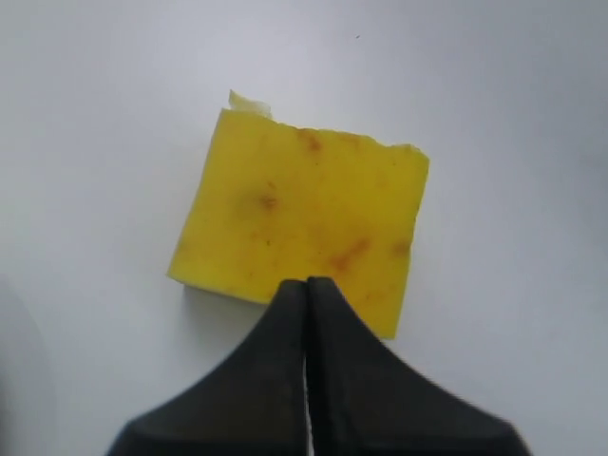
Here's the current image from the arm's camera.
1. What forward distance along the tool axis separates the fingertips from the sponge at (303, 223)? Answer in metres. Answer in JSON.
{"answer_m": 0.12}
